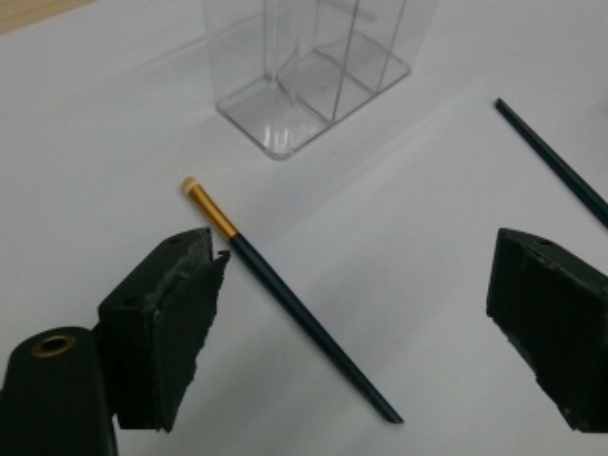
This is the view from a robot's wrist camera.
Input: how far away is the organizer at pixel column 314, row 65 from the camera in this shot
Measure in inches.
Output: 7.5
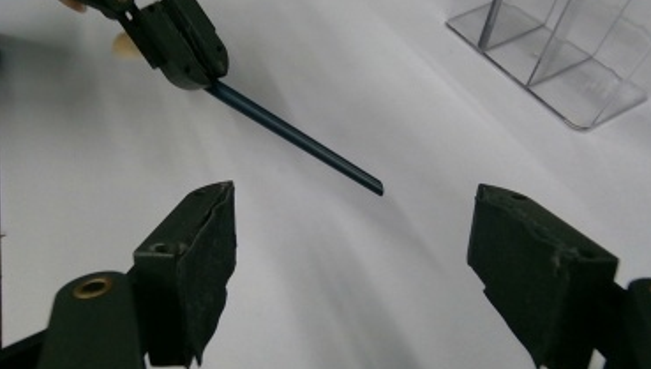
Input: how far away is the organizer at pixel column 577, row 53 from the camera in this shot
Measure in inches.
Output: 8.1
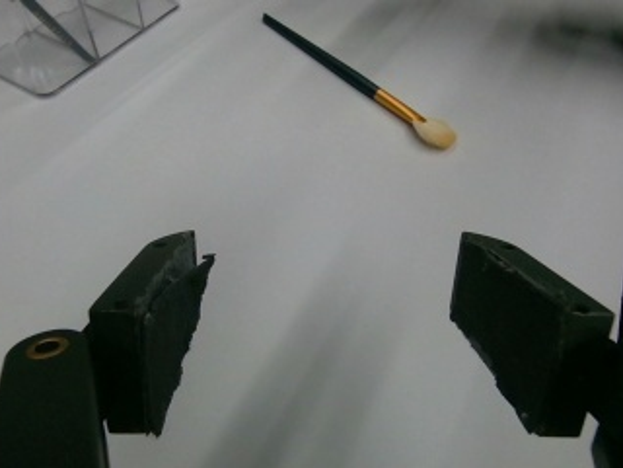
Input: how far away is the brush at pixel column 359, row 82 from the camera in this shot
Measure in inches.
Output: 10.4
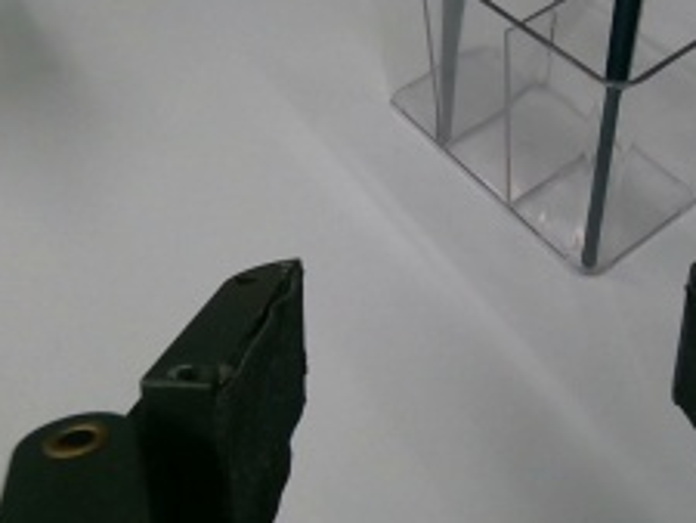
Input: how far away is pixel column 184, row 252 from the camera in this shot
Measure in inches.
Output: 10.7
